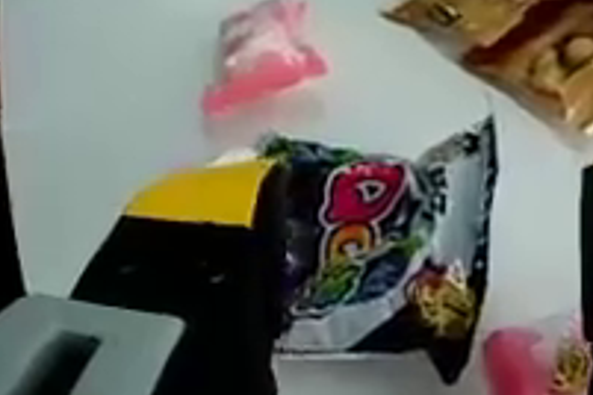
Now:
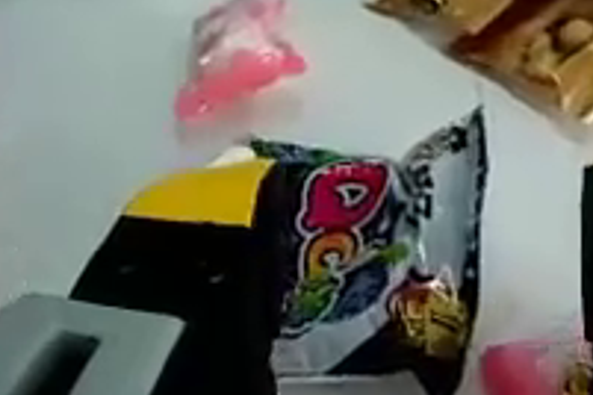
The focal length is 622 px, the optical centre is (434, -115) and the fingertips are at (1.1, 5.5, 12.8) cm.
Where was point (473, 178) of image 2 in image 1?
[483, 180]
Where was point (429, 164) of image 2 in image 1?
[444, 166]
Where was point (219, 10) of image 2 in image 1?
[245, 14]
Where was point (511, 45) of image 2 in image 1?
[519, 59]
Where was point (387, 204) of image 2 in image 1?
[404, 201]
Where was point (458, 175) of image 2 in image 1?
[470, 177]
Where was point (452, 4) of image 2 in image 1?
[466, 18]
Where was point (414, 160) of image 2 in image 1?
[430, 162]
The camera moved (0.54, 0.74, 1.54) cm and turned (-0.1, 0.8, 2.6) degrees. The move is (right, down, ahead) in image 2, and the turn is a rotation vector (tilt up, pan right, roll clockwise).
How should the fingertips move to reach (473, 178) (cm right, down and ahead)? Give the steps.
Same point in image 1: (483, 180)
Lens distortion: too large to triangulate
Depth by eye ≈ 13.9 cm
Right of the camera ≈ 0.9 cm
Down from the camera ≈ 7.1 cm
Offset = (right, down, depth) − fingertips = (0.9, 7.1, 13.9) − (1.1, 5.5, 12.8) = (-0.2, 1.6, 1.1) cm
Between the fingers? maybe
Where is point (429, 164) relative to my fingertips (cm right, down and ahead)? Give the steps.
Same point in image 1: (444, 166)
Lens distortion: too large to triangulate
Depth by eye ≈ 14.8 cm
Right of the camera ≈ -0.1 cm
Down from the camera ≈ 7.2 cm
Offset = (right, down, depth) − fingertips = (-0.1, 7.2, 14.8) − (1.1, 5.5, 12.8) = (-1.2, 1.7, 2.0) cm
Between the fingers? no
